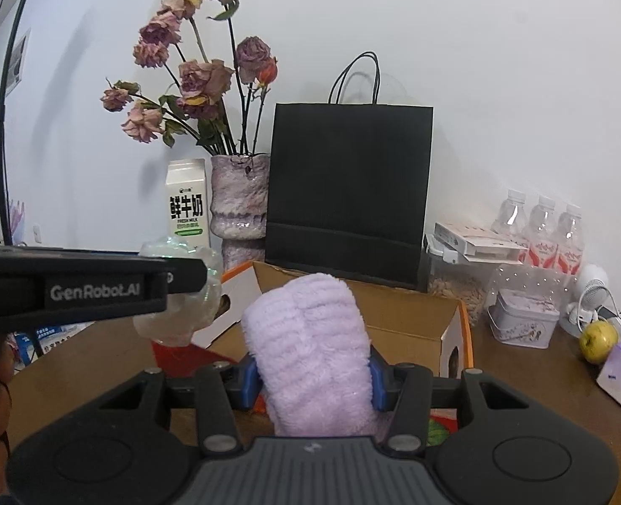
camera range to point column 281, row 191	49.9 centimetres.
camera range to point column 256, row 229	52.7 centimetres.
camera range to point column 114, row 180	77.9 centimetres.
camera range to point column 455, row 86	44.9 centimetres.
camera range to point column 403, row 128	40.0 centimetres.
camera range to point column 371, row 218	45.5 centimetres.
